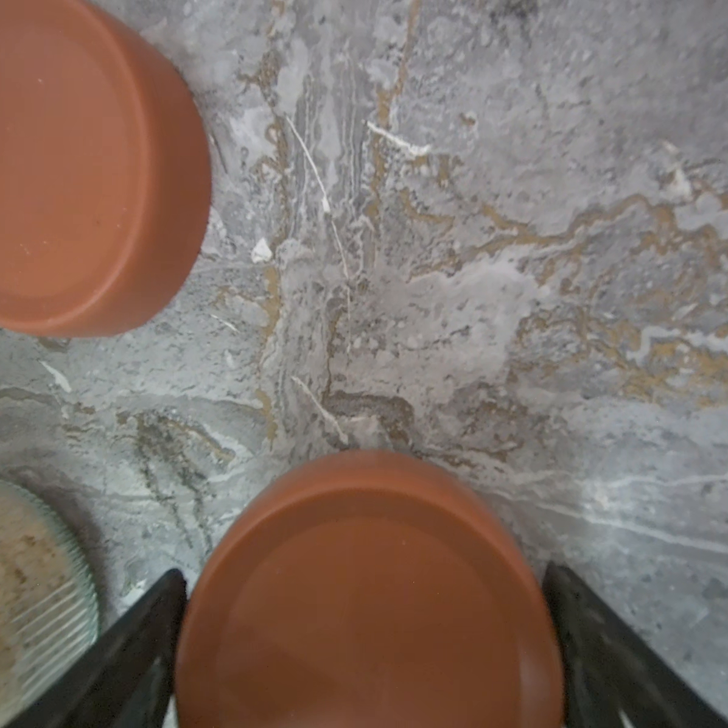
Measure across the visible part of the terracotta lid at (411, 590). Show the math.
True span ≈ 6.8 cm
Edges: (194, 590), (541, 590)
Apparent span = 541 - 194 = 347 px
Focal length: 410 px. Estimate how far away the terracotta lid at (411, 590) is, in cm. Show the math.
Depth = focal length × true span / apparent span = 410 × 6.8 / 347 = 8.0 cm
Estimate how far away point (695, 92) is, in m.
0.090
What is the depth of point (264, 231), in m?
0.114
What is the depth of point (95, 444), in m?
0.133
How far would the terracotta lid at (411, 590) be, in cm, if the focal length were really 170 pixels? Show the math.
Depth = focal length × true span / apparent span = 170 × 6.8 / 347 = 3.3 cm
